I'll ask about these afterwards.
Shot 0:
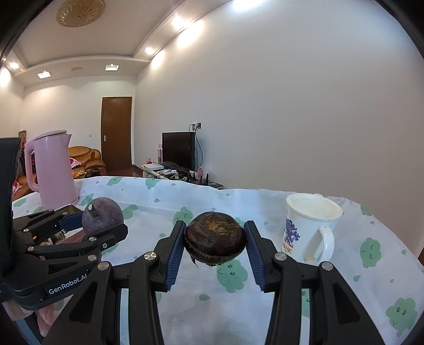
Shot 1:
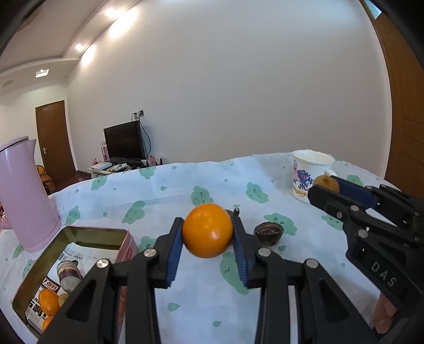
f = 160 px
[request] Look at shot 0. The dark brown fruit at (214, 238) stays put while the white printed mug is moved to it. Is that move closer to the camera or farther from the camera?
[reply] closer
